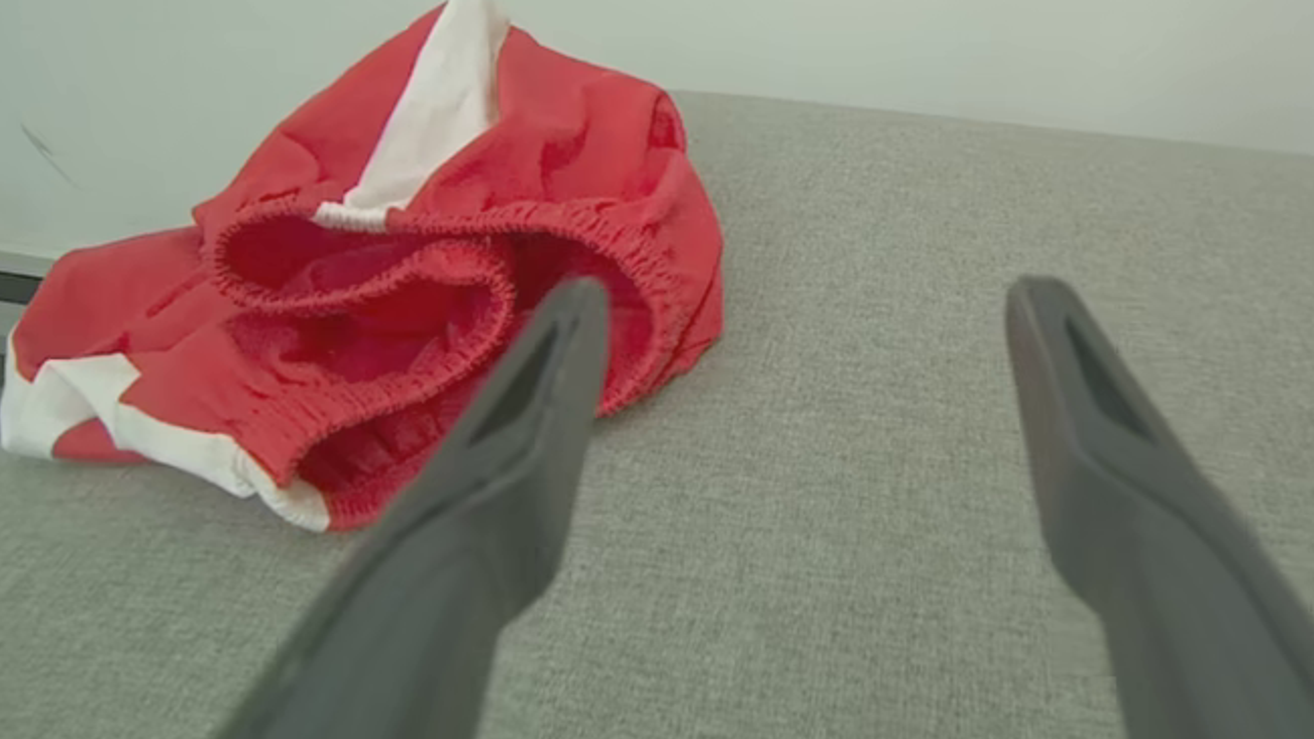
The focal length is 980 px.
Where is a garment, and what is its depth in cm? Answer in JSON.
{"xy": [259, 348], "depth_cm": 24.7}
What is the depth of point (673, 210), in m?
0.306
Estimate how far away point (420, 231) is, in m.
0.262
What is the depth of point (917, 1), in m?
0.614
